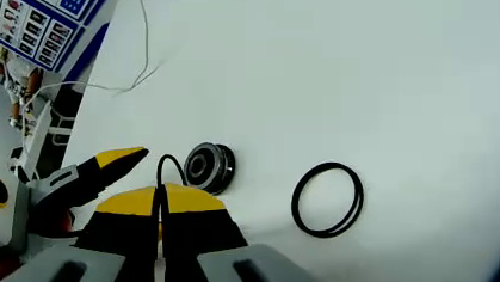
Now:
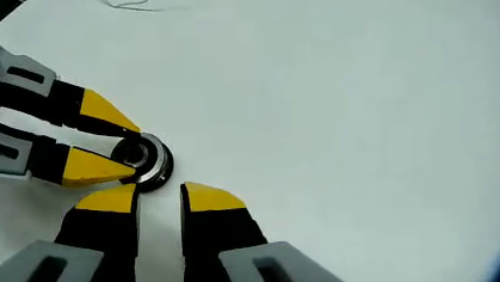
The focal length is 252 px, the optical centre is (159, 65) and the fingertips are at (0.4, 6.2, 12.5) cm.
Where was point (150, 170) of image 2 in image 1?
[211, 173]
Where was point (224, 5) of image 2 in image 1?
[197, 20]
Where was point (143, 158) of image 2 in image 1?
[203, 165]
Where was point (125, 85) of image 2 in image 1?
[169, 131]
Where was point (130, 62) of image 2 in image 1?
[163, 114]
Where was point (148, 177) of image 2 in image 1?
[211, 180]
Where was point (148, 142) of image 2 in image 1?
[203, 150]
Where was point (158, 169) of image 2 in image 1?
[217, 168]
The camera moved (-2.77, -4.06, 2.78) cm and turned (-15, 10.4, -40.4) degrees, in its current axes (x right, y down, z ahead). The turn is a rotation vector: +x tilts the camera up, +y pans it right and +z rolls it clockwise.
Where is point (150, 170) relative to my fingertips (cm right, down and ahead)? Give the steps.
In image 1: (211, 173)
Lens distortion: small
Without the rotation = (211, 173) rotated by (15, -10.4, 40.4) degrees = (111, 98)
Shift in y = 98 − 170 = -72 px
Pixels from centre = 98 − 65 = 33 px
Depth = (focal length × move down − pixels from centre × move ahead) ÷ shift = (252 × (-4.06) − 33 × 2.78) ÷ (-72) = (-1023.12 − 91.74) ÷ (-72) = -1114.86 ÷ (-72) = 15.5 cm
Right of the camera ≈ -0.6 cm
Down from the camera ≈ 6.8 cm
From the fingertips = (right, down, depth) − fingertips = (-0.6, 6.8, 15.5) − (0.4, 6.2, 12.5) = (-1.0, 0.6, 3.0) cm
Between the fingers? no
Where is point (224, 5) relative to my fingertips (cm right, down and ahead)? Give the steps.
In image 1: (197, 20)
Lens distortion: too large to triangulate
Estimated depth ≈ 31.4 cm
Right of the camera ≈ 8.5 cm
Down from the camera ≈ -7.8 cm
From the fingertips = (right, down, depth) − fingertips = (8.5, -7.8, 31.4) − (0.4, 6.2, 12.5) = (8.1, -14.0, 18.9) cm
Between the fingers? no
